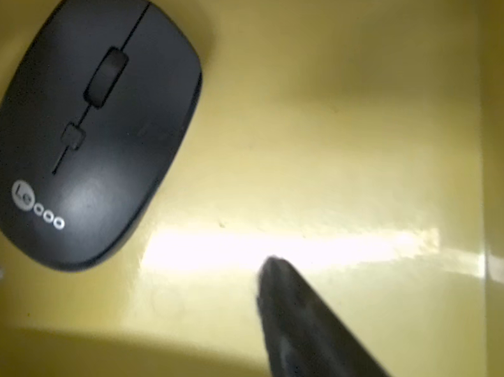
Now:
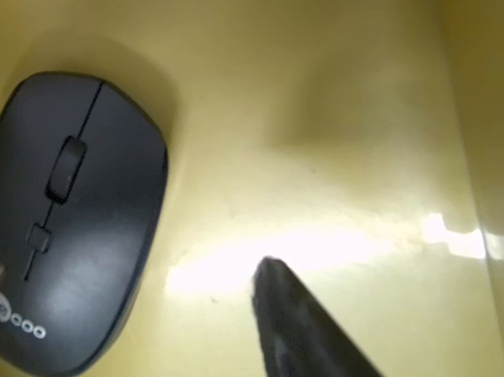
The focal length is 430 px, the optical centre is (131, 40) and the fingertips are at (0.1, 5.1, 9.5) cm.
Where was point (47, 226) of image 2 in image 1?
[81, 126]
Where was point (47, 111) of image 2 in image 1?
[92, 23]
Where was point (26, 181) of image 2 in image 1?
[64, 85]
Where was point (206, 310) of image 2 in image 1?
[212, 231]
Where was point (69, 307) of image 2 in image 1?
[90, 203]
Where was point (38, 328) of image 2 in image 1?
[58, 219]
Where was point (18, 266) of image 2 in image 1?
[48, 159]
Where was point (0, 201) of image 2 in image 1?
[37, 100]
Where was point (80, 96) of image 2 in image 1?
[127, 12]
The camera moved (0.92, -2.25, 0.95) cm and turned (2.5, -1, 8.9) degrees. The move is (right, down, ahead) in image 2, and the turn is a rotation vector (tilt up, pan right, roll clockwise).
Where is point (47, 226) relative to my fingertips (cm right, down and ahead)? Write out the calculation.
Match in image 1: (81, 126)
Lens distortion: small, but non-square pixels can throw off triangulation
Depth ≈ 13.7 cm
Right of the camera ≈ -2.7 cm
Down from the camera ≈ 5.6 cm
From the fingertips = (right, down, depth) − fingertips = (-2.7, 5.6, 13.7) − (0.1, 5.1, 9.5) = (-2.8, 0.5, 4.2) cm
Is that point where the fingertips would close? no
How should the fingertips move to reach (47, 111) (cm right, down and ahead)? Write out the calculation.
Match in image 1: (92, 23)
Lens distortion: small, but non-square pixels can throw off triangulation
Depth ≈ 13.7 cm
Right of the camera ≈ -2.7 cm
Down from the camera ≈ 2.1 cm
From the fingertips = (right, down, depth) − fingertips = (-2.7, 2.1, 13.7) − (0.1, 5.1, 9.5) = (-2.8, -3.0, 4.2) cm
Is that point where the fingertips would close? no
